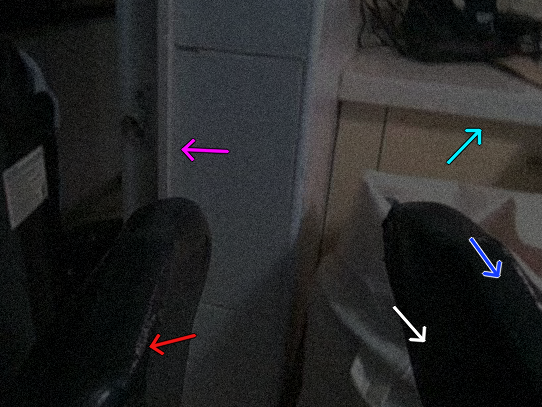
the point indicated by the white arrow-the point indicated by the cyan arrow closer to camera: point indicated by the white arrow
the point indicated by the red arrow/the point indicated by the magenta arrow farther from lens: point indicated by the magenta arrow
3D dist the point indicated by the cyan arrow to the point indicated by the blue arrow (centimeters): 65.6
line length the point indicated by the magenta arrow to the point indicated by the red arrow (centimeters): 44.6
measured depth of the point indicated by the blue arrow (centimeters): 7.0
